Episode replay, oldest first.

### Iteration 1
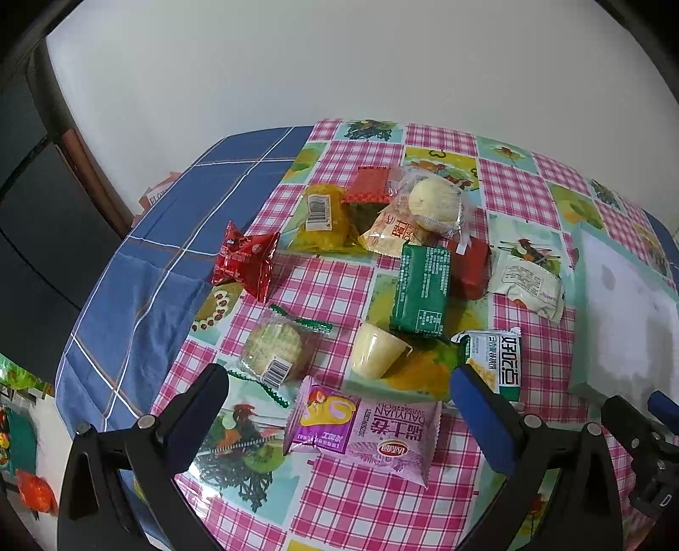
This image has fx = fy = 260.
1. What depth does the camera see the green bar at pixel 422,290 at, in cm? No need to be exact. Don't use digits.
Twenty centimetres.

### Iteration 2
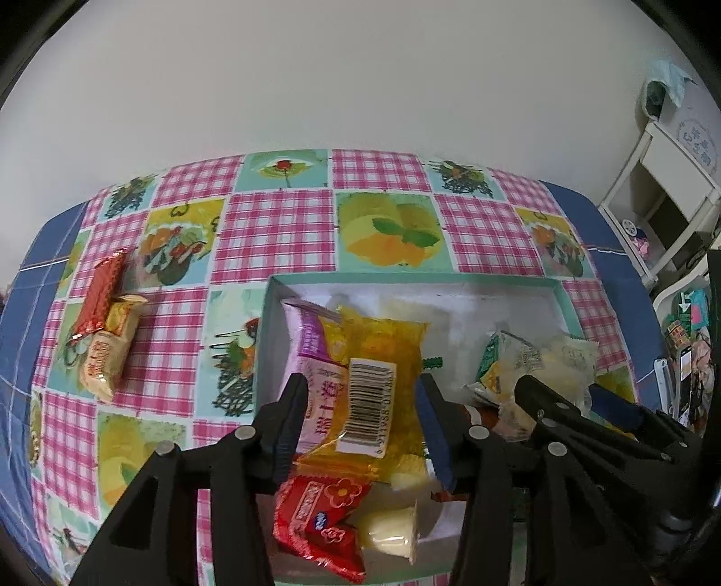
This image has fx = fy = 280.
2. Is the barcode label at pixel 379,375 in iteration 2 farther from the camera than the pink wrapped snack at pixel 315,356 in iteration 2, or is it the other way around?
The pink wrapped snack.
